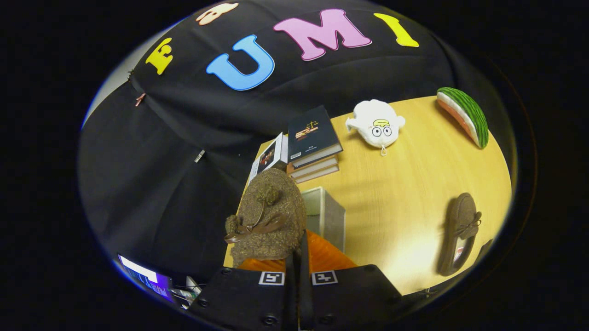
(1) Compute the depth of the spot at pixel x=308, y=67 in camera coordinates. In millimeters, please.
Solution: 525 mm.
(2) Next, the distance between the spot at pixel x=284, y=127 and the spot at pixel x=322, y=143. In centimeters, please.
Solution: 48.0 cm.
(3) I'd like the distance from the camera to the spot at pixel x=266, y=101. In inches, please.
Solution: 27.4 in.
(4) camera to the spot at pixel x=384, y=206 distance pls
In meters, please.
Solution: 0.340 m.
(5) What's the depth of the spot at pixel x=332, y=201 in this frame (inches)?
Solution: 12.0 in.
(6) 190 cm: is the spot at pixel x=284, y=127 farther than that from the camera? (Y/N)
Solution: N.
